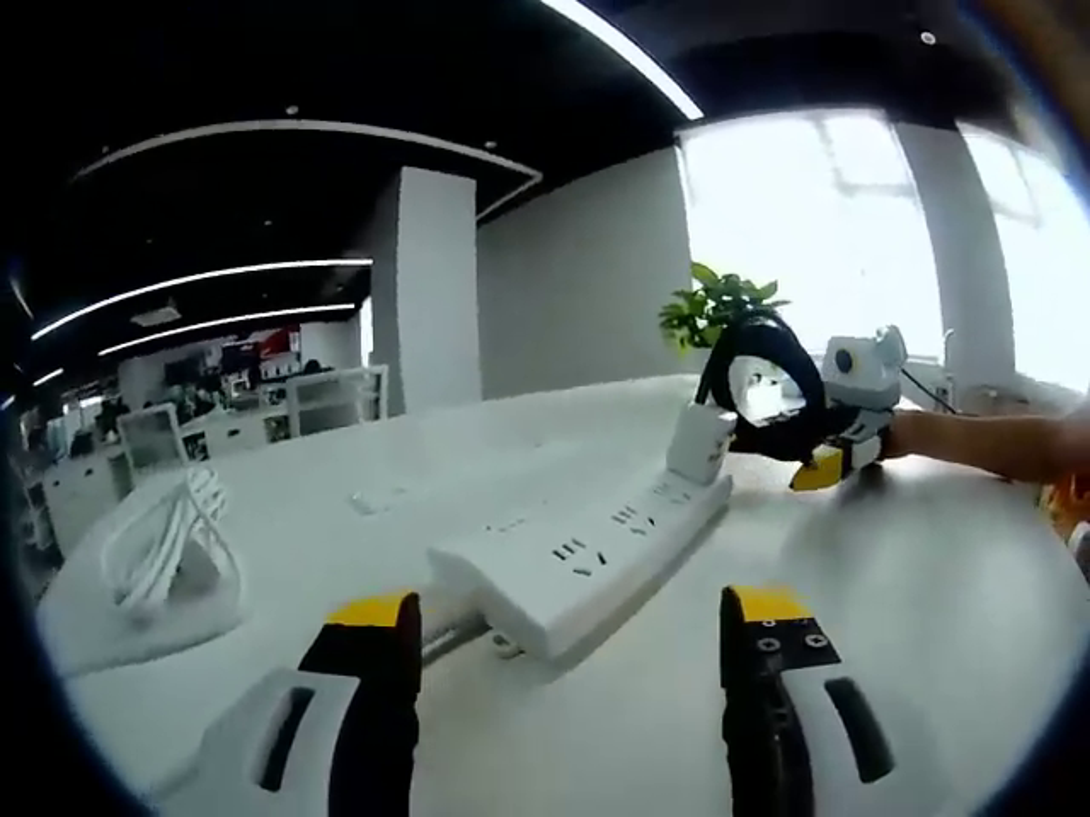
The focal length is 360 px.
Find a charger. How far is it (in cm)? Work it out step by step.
Location: (700, 441)
Edge pixels: (687, 479), (713, 401)
Size in the image = √((713 − 687)² + (479 − 401)²) = 82 px
Real size ≈ 5.7 cm
Depth = focal length × real size / size in the image = 360 × 5.7 / 82 = 25.0 cm
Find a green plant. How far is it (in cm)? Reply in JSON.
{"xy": [716, 307], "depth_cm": 83.5}
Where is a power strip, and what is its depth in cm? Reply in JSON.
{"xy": [588, 548], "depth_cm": 16.1}
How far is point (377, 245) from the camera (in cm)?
233.3
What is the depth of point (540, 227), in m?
2.90
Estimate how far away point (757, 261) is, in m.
1.92
